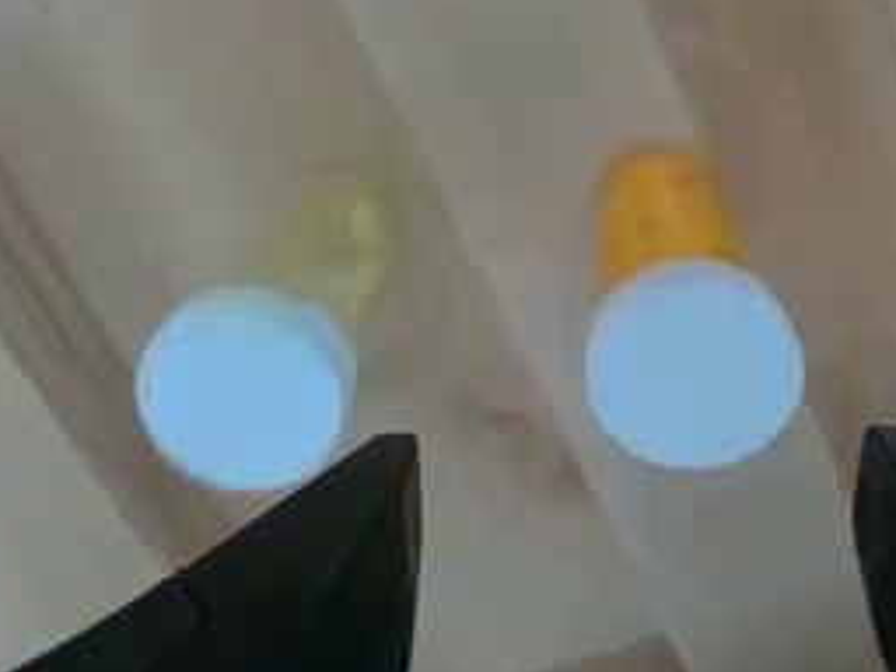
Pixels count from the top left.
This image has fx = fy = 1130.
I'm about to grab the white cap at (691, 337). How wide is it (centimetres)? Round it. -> That'd be about 3 centimetres.
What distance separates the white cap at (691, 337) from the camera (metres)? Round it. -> I'd say 0.14 metres.
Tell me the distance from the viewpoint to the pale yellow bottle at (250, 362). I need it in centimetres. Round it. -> Approximately 14 centimetres.
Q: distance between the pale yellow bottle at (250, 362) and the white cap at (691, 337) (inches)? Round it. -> Roughly 2 inches in a straight line.
